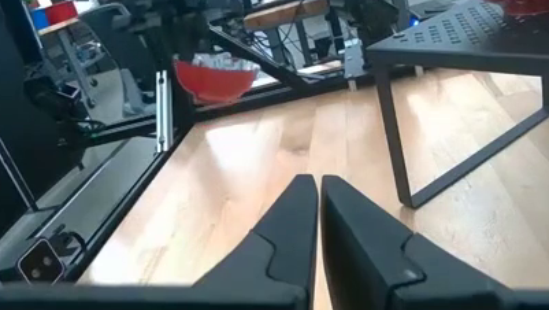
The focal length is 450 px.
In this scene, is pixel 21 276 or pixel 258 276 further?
pixel 21 276

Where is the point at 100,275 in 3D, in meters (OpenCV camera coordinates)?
(-0.185, 0.127, 0.480)

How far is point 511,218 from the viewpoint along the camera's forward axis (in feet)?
1.226

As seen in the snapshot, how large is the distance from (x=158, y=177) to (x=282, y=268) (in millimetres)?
612

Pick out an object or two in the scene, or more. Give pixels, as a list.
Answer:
- bowl (214, 78)

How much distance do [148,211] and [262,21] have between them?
1.198 ft

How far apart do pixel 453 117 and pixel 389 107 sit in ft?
0.731

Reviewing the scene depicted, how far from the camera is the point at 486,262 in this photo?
339 millimetres

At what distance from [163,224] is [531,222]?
38.4cm

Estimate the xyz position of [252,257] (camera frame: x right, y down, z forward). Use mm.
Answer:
(-3, 15, 68)

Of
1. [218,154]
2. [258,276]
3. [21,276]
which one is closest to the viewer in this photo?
[258,276]

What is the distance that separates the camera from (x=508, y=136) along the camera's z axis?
0.479 metres

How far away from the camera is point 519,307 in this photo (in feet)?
0.122

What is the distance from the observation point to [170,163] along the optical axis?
684 mm

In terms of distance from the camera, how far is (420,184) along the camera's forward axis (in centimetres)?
45.0

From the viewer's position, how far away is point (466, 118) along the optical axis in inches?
21.24

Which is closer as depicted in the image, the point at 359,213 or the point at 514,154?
the point at 359,213

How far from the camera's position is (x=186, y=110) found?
0.835 m
